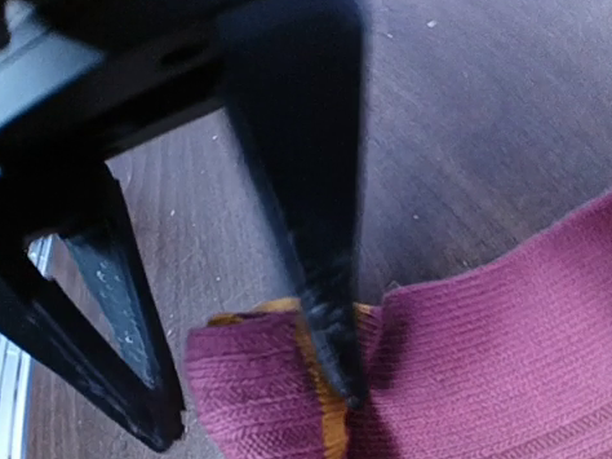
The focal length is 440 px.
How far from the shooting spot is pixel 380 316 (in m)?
0.10

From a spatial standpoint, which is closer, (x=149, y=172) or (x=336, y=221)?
(x=336, y=221)

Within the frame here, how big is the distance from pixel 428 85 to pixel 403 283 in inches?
3.08

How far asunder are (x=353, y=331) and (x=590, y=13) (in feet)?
0.48

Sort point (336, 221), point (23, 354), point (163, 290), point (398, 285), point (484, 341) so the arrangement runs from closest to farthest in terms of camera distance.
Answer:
point (336, 221) < point (484, 341) < point (398, 285) < point (163, 290) < point (23, 354)

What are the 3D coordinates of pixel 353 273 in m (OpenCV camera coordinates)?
(0.007, 0.007, 0.068)

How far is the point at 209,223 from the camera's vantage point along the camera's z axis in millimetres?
181

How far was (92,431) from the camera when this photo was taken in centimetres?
15.6

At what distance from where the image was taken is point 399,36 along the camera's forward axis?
6.99 inches

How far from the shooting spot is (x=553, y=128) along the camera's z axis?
11.4 centimetres

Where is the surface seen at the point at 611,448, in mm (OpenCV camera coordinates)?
(61, 41, 64)

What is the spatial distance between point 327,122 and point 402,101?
0.11 metres

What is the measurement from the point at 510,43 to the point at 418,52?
3.9cm

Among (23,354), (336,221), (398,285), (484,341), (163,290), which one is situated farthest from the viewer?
(23,354)

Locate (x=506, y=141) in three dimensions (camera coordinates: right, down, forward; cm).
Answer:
(6.0, -2.7, 12.1)

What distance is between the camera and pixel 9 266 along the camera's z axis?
0.213 feet

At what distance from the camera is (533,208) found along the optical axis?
0.11m

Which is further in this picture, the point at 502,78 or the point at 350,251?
the point at 502,78

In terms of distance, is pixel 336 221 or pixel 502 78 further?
pixel 502 78

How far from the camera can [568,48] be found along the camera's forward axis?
4.87 inches

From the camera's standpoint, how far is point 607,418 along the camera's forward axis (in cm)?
6.8
